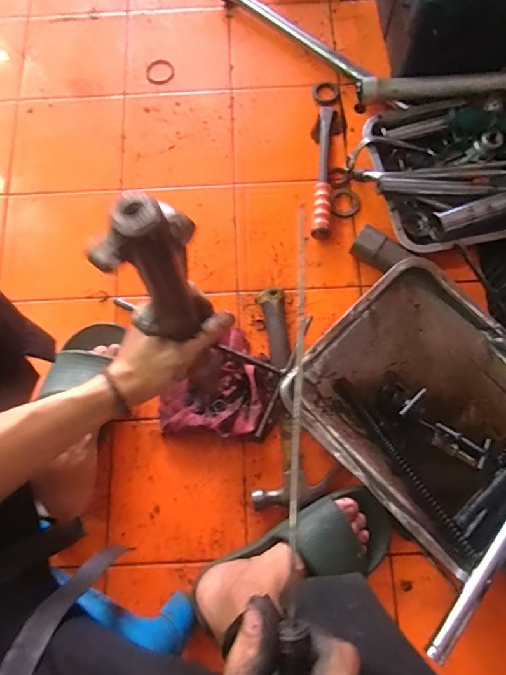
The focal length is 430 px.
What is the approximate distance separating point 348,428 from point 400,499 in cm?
12.1

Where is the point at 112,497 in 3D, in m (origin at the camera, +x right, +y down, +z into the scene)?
(-0.207, 0.236, 0.631)

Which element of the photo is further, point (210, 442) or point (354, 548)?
point (210, 442)

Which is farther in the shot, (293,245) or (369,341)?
(293,245)

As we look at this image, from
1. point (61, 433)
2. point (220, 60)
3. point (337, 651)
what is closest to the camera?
point (337, 651)

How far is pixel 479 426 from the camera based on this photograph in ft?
2.086

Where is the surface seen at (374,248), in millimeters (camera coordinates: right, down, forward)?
(190, -140, 670)

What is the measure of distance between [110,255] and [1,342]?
0.259m

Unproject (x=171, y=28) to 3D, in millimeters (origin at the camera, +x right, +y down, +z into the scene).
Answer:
(-160, -609, 843)

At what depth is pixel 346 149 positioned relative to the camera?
76.2cm

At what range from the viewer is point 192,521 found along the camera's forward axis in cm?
62.1

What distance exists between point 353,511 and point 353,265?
380 millimetres

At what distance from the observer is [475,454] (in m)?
0.615

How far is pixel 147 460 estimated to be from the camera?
64.2 centimetres

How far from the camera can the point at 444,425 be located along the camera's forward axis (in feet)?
2.045

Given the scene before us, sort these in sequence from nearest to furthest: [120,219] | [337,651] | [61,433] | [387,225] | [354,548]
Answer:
[337,651], [120,219], [61,433], [354,548], [387,225]

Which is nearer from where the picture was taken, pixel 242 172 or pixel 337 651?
pixel 337 651

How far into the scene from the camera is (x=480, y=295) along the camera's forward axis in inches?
27.12

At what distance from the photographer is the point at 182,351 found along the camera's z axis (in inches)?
15.95

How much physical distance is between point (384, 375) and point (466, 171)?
14.86 inches

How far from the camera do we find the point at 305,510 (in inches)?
23.31

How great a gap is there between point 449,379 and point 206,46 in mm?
758

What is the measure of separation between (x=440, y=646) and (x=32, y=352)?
601 millimetres
